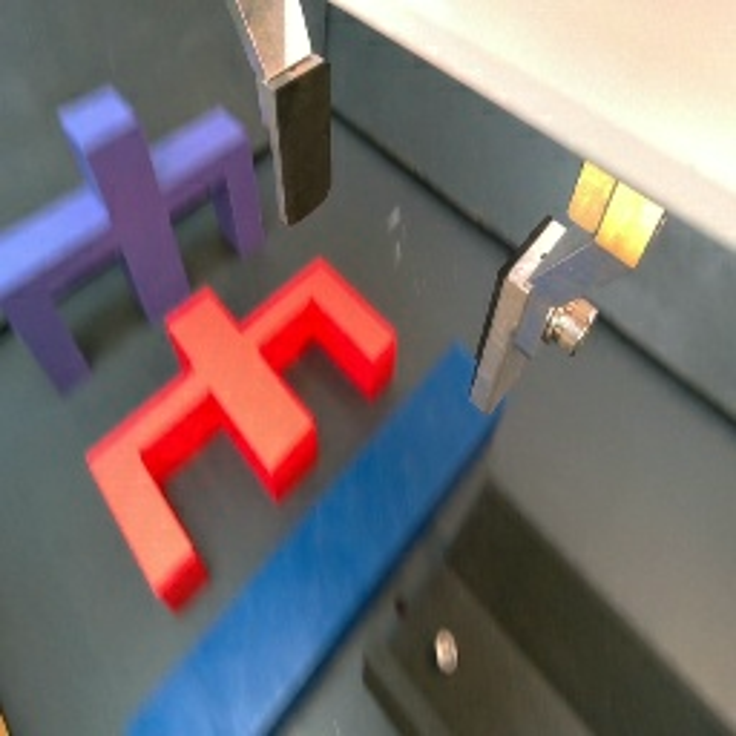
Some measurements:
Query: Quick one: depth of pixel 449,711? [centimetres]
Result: 19.4 cm
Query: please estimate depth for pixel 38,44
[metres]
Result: 0.290 m
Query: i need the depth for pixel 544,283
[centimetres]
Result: 10.8 cm
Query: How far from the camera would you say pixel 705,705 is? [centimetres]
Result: 17.0 cm
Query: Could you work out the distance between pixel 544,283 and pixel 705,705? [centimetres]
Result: 15.4 cm
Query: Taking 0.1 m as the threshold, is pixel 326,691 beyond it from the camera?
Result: yes
